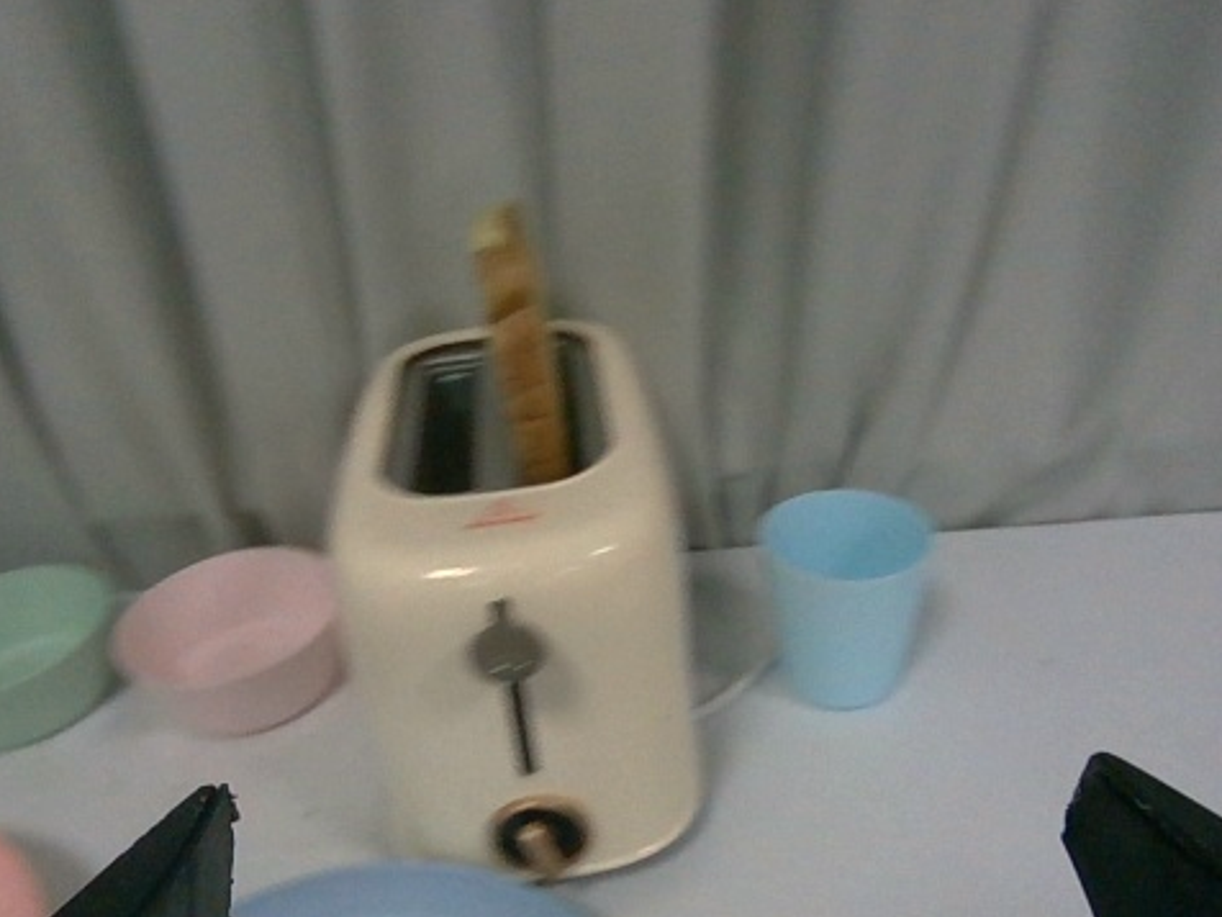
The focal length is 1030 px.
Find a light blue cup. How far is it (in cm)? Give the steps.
Position in the image: (848, 550)
Edges: (845, 489), (845, 707)
Span in pixels = 707 - 489 = 218 px
Real span ≈ 10.2 cm
Depth = focal length * real span / span in pixels = 1030 * 10.2 / 218 = 48.2 cm
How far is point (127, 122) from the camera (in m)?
0.45
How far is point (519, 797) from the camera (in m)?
0.38
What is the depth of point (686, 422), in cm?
51.8
